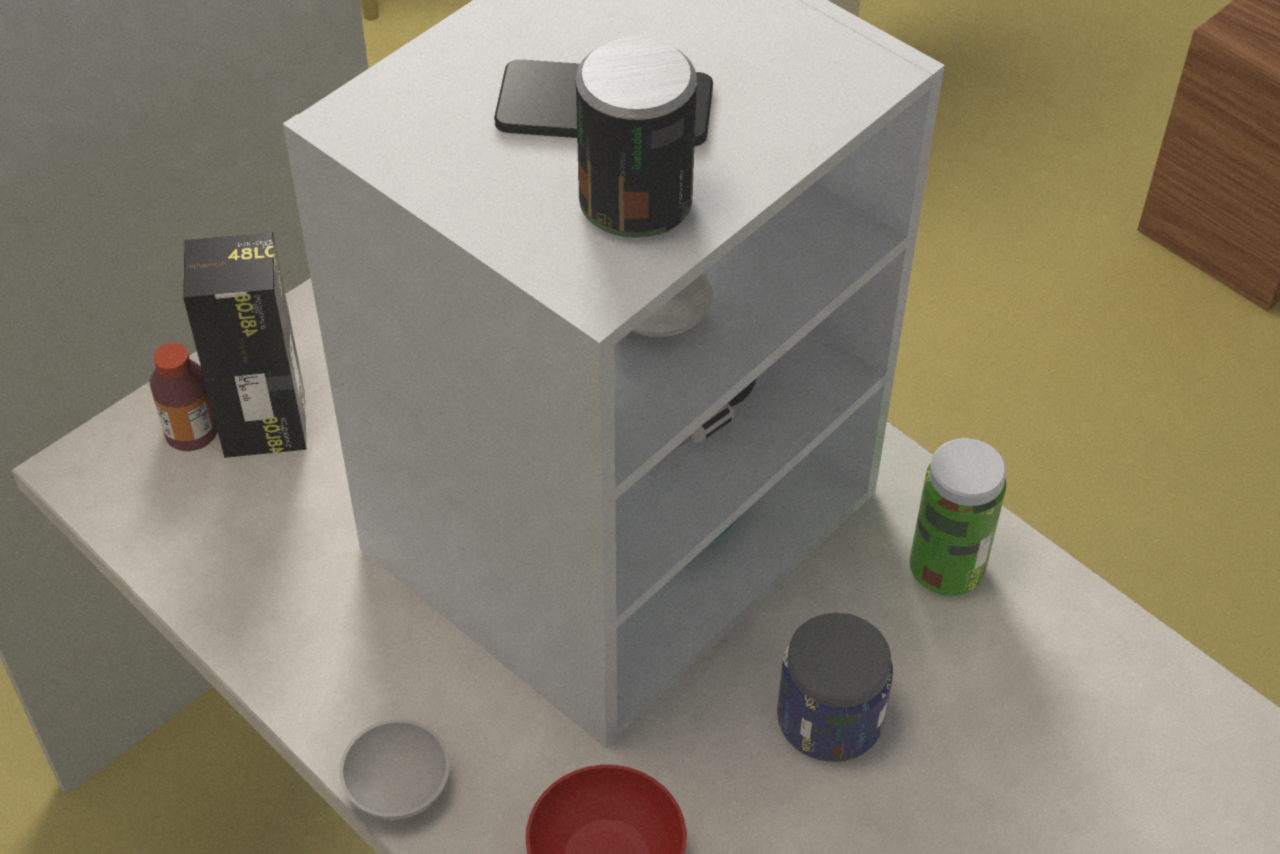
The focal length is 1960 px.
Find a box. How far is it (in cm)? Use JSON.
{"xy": [245, 343], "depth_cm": 165.4}
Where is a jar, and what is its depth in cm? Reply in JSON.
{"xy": [958, 516], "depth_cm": 158.3}
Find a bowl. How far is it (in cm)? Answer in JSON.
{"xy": [394, 769], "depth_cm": 156.2}
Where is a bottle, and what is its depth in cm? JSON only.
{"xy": [181, 399], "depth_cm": 171.7}
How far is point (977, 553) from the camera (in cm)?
162.7
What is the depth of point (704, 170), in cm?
129.7
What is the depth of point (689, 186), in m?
1.247
